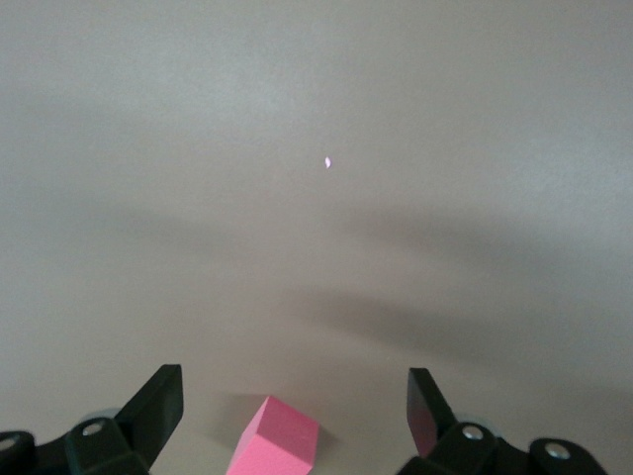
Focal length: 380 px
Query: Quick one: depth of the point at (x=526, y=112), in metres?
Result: 0.314m
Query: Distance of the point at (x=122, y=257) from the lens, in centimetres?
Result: 37.3cm
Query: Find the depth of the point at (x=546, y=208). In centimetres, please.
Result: 33.0cm
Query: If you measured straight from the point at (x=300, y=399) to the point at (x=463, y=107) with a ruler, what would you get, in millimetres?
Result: 316mm
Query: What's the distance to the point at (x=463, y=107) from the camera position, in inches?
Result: 12.5in
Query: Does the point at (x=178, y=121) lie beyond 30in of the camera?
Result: no
